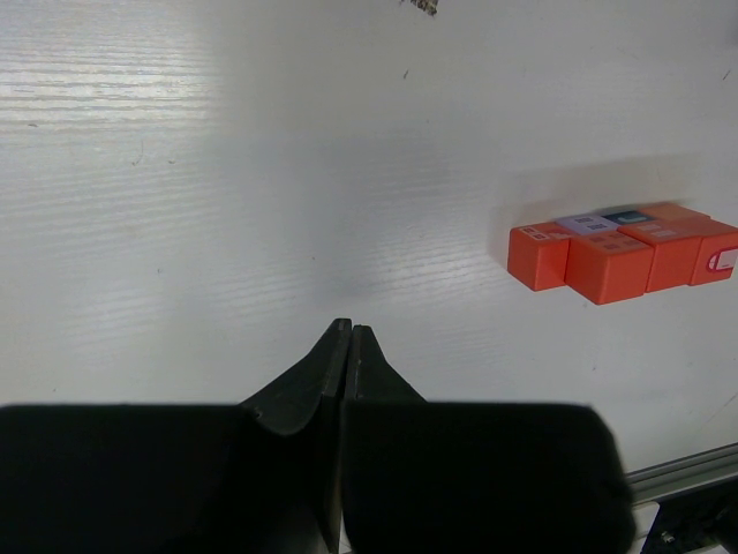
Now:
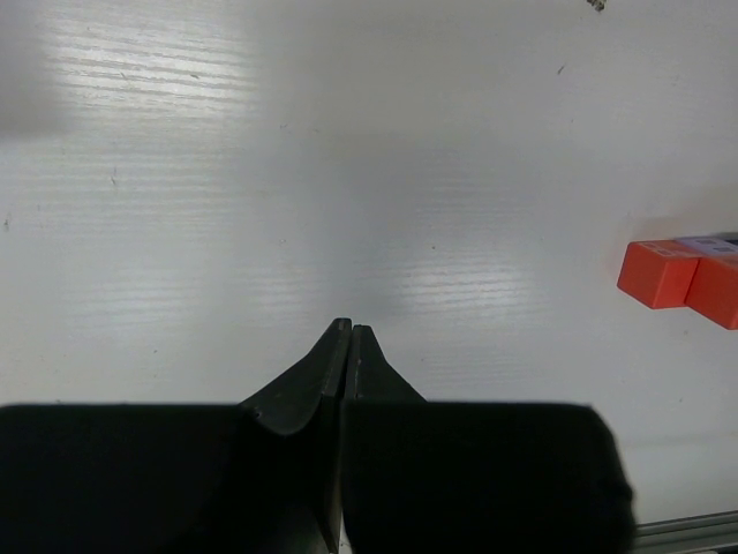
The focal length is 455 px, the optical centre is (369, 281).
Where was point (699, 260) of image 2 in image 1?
[569, 241]
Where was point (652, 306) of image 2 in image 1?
[534, 289]
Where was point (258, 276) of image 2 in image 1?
[141, 307]
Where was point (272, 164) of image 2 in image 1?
[131, 200]
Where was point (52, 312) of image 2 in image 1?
out of view
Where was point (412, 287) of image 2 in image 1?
[300, 299]
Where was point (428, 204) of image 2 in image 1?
[298, 218]
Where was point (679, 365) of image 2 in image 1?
[585, 336]
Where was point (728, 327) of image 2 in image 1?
[597, 302]
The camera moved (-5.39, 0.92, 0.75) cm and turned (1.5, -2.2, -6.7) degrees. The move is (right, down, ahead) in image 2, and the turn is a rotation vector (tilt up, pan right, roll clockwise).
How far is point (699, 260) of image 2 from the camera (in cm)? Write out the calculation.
In image 1: (569, 241)
Lens distortion: small
Corrected for the turn = (569, 241) rotated by (-1.5, 2.2, 6.7) degrees = (593, 277)
Disparity in x = 593 - 699 = -106 px
Pixels from centre = 593 - 369 = 224 px
Depth = (focal length * move right - pixels from centre * move ahead) / disparity = (455 * (-5.39) - 224 * 0.75) / (-106) = (-2452.45 - 168) / (-106) = -2620.45 / (-106) = 24.7 cm
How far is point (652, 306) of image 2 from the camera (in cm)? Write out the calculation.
In image 1: (534, 289)
Lens distortion: small
Corrected for the turn = (534, 289) rotated by (-1.5, 2.2, 6.7) degrees = (551, 322)
Disparity in x = 551 - 652 = -101 px
Pixels from centre = 551 - 369 = 182 px
Depth = (focal length * move right - pixels from centre * move ahead) / disparity = (455 * (-5.39) - 182 * 0.75) / (-101) = (-2452.45 - 136.5) / (-101) = -2588.95 / (-101) = 25.6 cm
